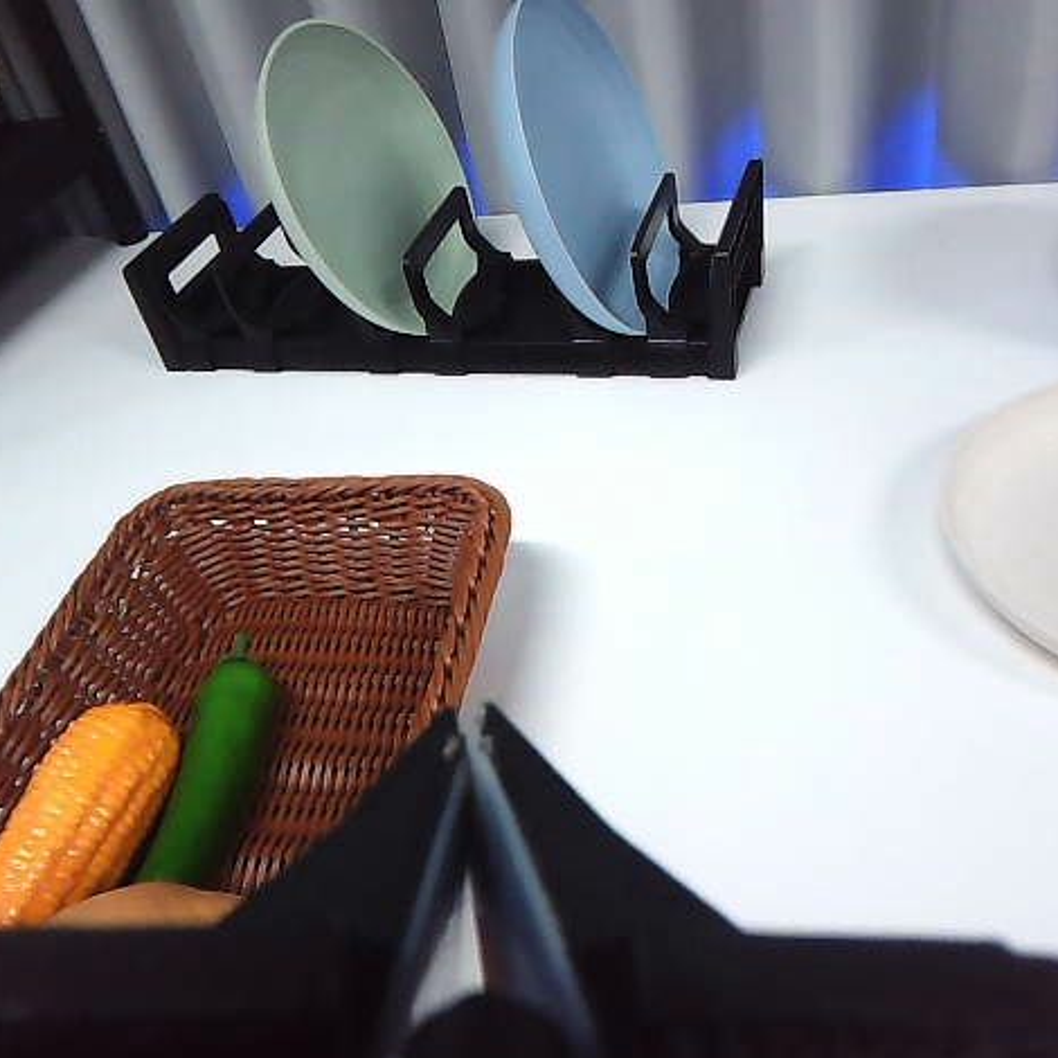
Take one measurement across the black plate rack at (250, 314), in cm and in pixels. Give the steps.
Physical size ≈ 11.2 cm
Edges: (443, 201), (443, 372)
Size in the image = 372 - 201 = 171 px
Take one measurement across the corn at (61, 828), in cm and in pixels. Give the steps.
Physical size ≈ 4.6 cm
Edges: (18, 804), (128, 866)
Size in the image = √((128 - 18)² + (866 - 804)²) = 126 px
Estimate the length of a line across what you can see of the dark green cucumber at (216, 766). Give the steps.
Physical size ≈ 3.2 cm
Edges: (182, 754), (259, 781)
Size in the image = √((259 - 182)² + (781 - 754)²) = 82 px
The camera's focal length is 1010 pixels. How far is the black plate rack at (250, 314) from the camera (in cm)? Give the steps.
Depth = focal length · physical size / size in the image = 1010 · 11.2 / 171 = 66.2 cm
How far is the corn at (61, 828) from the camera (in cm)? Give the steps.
Depth = focal length · physical size / size in the image = 1010 · 4.6 / 126 = 36.9 cm
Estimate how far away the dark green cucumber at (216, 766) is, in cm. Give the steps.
Depth = focal length · physical size / size in the image = 1010 · 3.2 / 82 = 39.4 cm
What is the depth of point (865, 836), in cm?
36.8
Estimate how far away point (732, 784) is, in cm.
39.4
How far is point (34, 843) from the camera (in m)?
0.354
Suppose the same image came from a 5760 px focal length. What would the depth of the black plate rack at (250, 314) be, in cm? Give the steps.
Depth = focal length · physical size / size in the image = 5760 · 11.2 / 171 = 377.3 cm
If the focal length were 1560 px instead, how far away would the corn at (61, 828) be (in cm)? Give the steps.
Depth = focal length · physical size / size in the image = 1560 · 4.6 / 126 = 57.0 cm
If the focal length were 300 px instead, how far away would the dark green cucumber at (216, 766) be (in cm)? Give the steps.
Depth = focal length · physical size / size in the image = 300 · 3.2 / 82 = 11.7 cm
